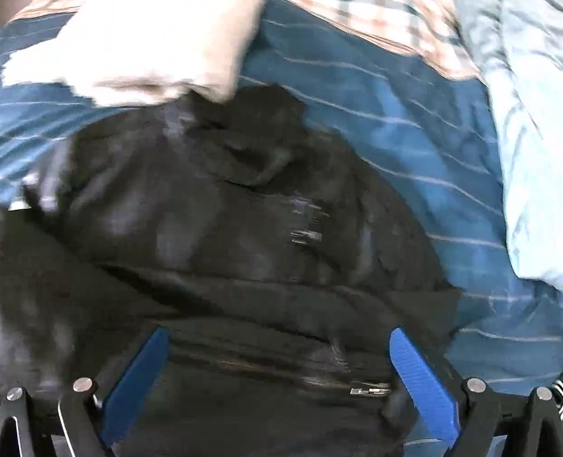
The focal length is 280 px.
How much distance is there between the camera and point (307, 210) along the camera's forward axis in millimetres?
257

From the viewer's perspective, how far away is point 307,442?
0.187 metres

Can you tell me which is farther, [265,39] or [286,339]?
[265,39]

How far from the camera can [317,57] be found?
34.1cm

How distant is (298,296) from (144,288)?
13.0 centimetres

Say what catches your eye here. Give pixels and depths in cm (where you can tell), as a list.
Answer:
- large black jacket [207,226]: 23.4 cm
- folded white cloth [152,31]: 23.8 cm
- zipper [367,389]: 20.9 cm
- light blue duvet [560,127]
- blue striped bed sheet [390,132]: 32.2 cm

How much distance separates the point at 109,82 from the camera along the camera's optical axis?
235mm

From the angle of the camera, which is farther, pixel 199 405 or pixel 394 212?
pixel 394 212

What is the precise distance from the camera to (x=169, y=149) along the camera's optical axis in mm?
243

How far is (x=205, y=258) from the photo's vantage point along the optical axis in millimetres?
225

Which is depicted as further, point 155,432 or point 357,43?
point 357,43

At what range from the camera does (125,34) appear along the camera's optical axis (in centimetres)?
23.7

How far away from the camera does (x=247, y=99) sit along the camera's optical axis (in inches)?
10.65

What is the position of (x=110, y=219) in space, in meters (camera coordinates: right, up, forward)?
(-0.153, 0.010, 0.215)

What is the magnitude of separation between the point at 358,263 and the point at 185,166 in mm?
183

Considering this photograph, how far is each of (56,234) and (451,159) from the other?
1.606ft

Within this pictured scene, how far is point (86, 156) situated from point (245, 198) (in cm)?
17.2

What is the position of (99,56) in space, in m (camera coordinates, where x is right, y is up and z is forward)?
(-0.219, 0.216, 0.236)
